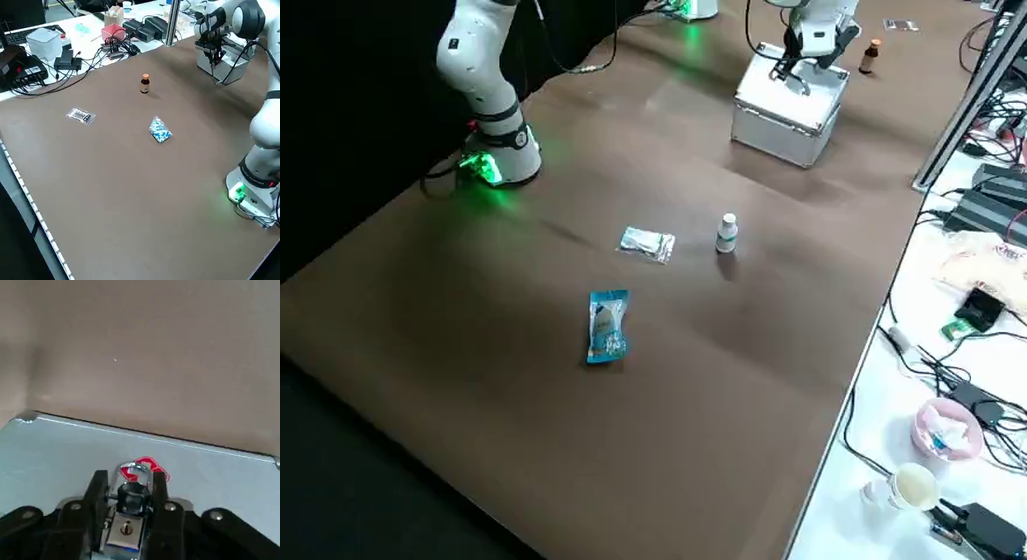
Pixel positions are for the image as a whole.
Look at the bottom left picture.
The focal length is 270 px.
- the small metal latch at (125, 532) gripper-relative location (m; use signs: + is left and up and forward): (0.001, -0.008, -0.034)
